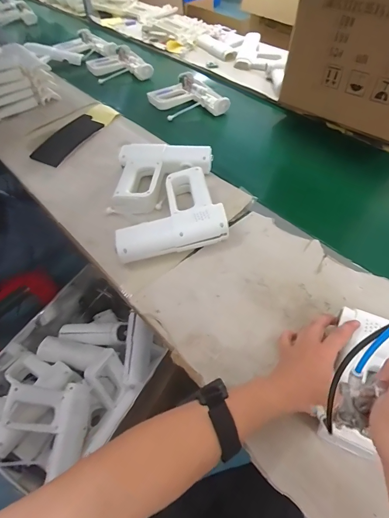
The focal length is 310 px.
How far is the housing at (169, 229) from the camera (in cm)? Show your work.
Opposite edges: (114, 240), (224, 208)
Real span ≈ 23.5 cm
Apparent span = √((224 − 114)² + (240 − 208)²) = 115 px
Depth = focal length × real span / apparent span = 310 × 23.5 / 115 = 63.3 cm
